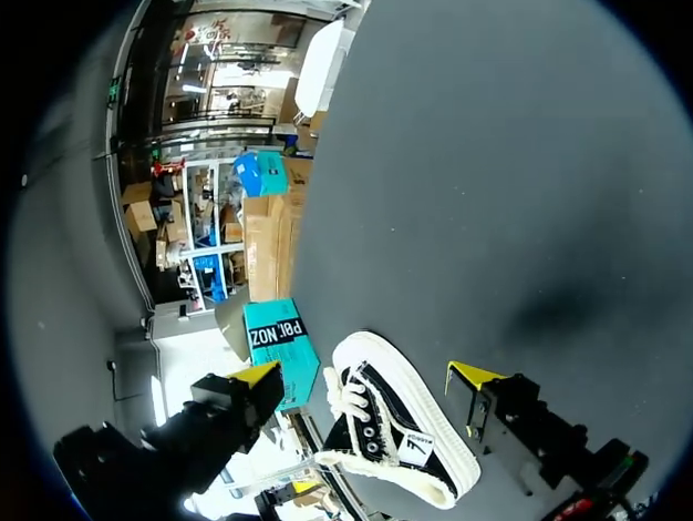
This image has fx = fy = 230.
Operator: Which is closer: the spot at (404, 409), the spot at (330, 227)? Answer in a sentence.
Robot: Of the spot at (404, 409) and the spot at (330, 227), the one in front from the camera's view is the spot at (404, 409).
Operator: In three-dimensional space, how far apart are the spot at (412, 466) and the teal shoebox at (278, 337)? Give it in metres. Answer in a sentence.
Robot: The estimated distance from the teal shoebox at (278, 337) to the spot at (412, 466) is 0.448 metres.
Operator: distance camera the teal shoebox at (278, 337)
Give it in metres. Answer in a sentence.
Robot: Relative to the camera, the teal shoebox at (278, 337) sits at a depth of 0.536 metres.
Operator: What's the depth to the spot at (332, 371)? Give it in metres. Answer in a sentence.
Robot: The camera is separated from the spot at (332, 371) by 0.265 metres.
Operator: At what distance from the camera does the spot at (198, 160) appear? Give it in metres. Answer in a sentence.
Robot: The distance between the lens and the spot at (198, 160) is 1.877 metres.
Operator: Order the spot at (467, 187) and the spot at (226, 215) by distance to the camera: which is closest? Answer in a sentence.
Robot: When the spot at (467, 187) and the spot at (226, 215) are compared by distance to the camera, the closer is the spot at (467, 187).
Operator: How far does the spot at (412, 466) lie from the point of view of this shot? Give it in metres. Answer in a sentence.
Robot: As far as I can tell, the spot at (412, 466) is 0.152 metres from the camera.
